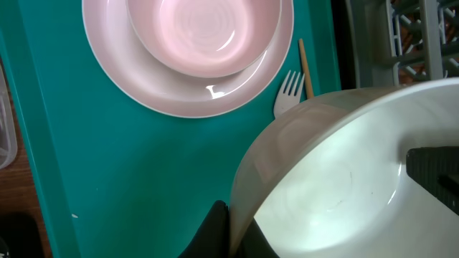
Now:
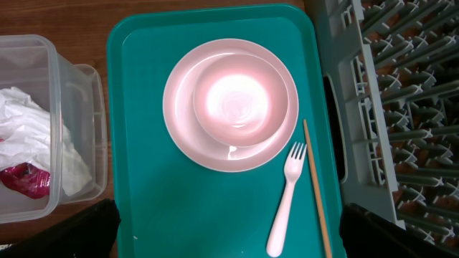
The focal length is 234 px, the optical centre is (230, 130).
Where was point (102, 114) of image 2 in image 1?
out of view
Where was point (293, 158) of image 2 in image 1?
[286, 94]
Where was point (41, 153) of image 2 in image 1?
out of view
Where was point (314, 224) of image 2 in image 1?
hidden
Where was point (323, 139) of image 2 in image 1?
[326, 65]
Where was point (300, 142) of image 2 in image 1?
[296, 71]
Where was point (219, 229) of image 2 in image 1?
[191, 195]
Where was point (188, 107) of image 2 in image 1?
[129, 24]
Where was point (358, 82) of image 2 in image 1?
out of view
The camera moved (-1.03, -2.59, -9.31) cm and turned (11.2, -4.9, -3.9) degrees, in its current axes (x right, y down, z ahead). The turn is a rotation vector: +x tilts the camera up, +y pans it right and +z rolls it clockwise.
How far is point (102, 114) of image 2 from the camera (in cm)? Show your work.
In image 1: out of view, so can't triangulate
Depth by eye ≈ 32.3 cm
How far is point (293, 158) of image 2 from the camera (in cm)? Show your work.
In image 1: (286, 94)
Lens distortion: small
Corrected for the turn = (286, 94) rotated by (-11.2, 4.9, 3.9) degrees = (308, 144)
Disparity in x = 308 - 293 = 15 px
Pixels from centre = 308 - 230 = 78 px
Depth = (focal length · move right - pixels from centre · move ahead) / disparity = (234 · (-1.03) - 78 · (-9.31)) / 15 = (-241.02 - (-726.18)) / 15 = 485.16 / 15 = 32.3 cm
